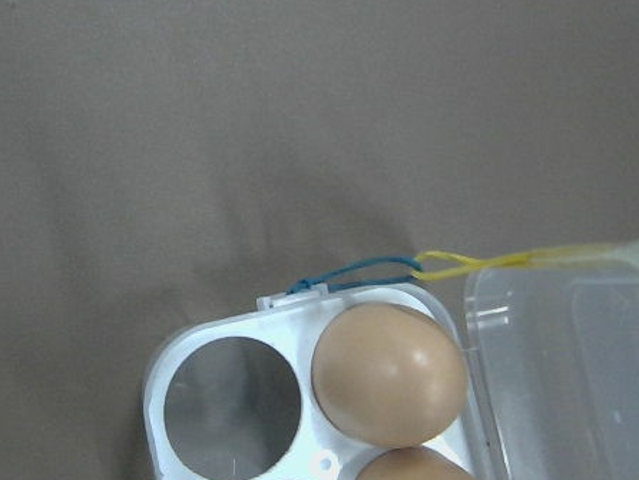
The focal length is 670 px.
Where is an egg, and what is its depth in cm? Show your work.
Position in the image: (388, 374)
Opposite edges: (313, 374), (466, 374)
Size in pixels = 466 - 313 = 153 px
True size ≈ 4.5 cm
Depth = focal length · true size / size in pixels = 670 · 4.5 / 153 = 19.7 cm
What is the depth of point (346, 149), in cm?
25.4
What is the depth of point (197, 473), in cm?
21.4
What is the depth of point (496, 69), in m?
0.276
